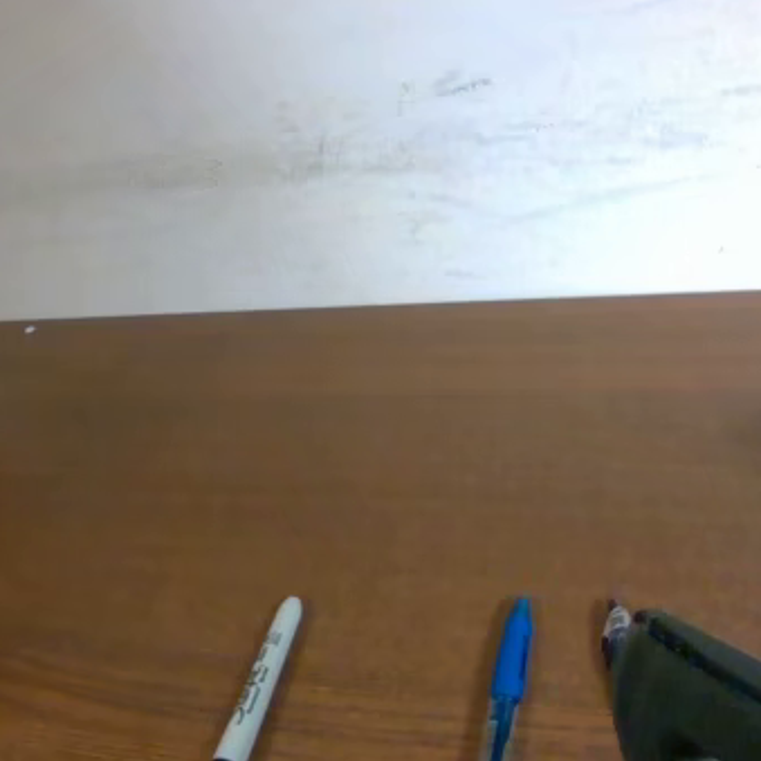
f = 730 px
Q1. If the arm is centered on the blue pen @ (512, 658) and needs to be centered on the white-and-black marker @ (234, 750), does it move right or left in the camera view?
1. right 2. left
A1. 2. left

Q2. Counting sideways only, which of the white-and-black marker @ (234, 750) or the blue pen @ (512, 658) sits farther from the right side of the frame?
1. the white-and-black marker 2. the blue pen
A2. 1. the white-and-black marker

